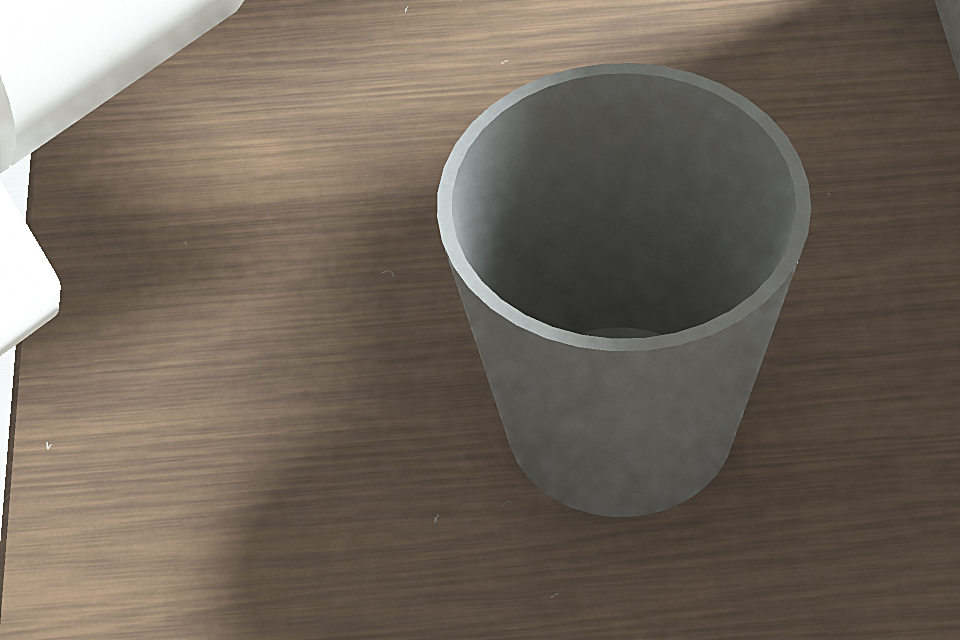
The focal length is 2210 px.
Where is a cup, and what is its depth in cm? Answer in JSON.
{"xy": [618, 255], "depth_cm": 50.6}
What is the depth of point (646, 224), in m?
0.499
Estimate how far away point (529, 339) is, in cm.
43.3
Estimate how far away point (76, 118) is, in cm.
43.0
